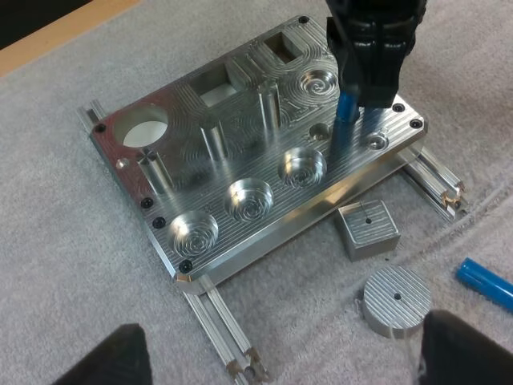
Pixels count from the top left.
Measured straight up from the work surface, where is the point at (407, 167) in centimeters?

Its height is 1.7 cm.

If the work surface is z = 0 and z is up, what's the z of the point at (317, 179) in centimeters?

It's 5.6 cm up.

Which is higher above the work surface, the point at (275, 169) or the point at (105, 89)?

The point at (275, 169) is higher.

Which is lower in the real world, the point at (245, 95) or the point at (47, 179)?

The point at (47, 179) is lower.

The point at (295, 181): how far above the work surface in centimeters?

Its height is 5.5 cm.

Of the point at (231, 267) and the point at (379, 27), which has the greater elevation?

It's the point at (379, 27).

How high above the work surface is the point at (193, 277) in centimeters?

Its height is 5.4 cm.

